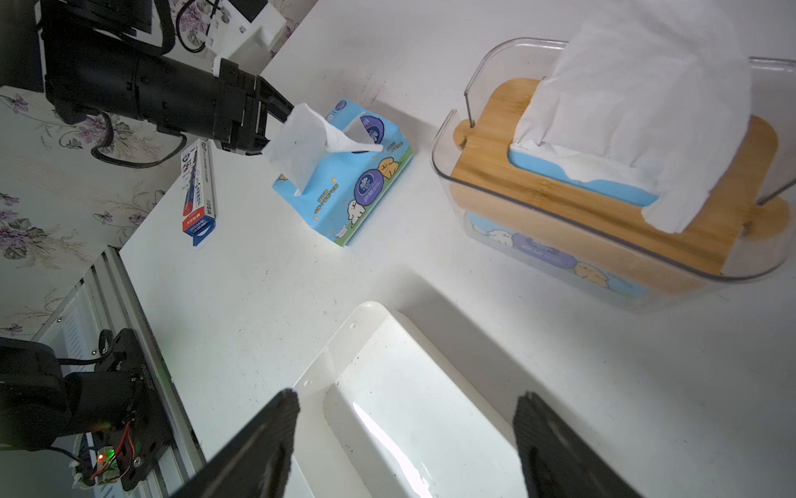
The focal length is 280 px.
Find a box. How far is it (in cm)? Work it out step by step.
Pixel: (352, 179)
Edges: (304, 220), (385, 119)
Size in the image = √((385 - 304)² + (220 - 119)²) = 129 px
True size ≈ 13.1 cm
Depth = focal length × true size / size in the image = 280 × 13.1 / 129 = 28.4 cm
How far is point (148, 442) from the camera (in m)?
0.326
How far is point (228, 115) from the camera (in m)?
0.252
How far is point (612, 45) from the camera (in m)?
0.148
